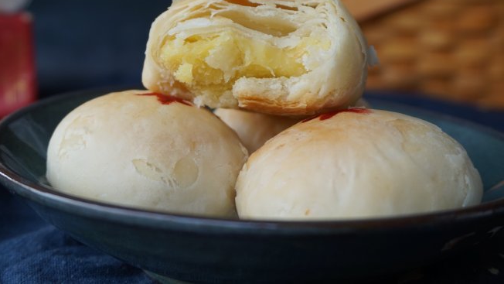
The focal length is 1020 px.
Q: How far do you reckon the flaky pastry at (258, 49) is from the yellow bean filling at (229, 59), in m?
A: ~0.009 m
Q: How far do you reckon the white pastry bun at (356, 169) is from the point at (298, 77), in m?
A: ~0.046 m
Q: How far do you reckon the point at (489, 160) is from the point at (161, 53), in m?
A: ~0.100 m
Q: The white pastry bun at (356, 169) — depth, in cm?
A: ~24.9 cm
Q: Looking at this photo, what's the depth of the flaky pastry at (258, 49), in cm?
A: ~29.4 cm
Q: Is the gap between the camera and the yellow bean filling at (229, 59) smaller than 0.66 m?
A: yes
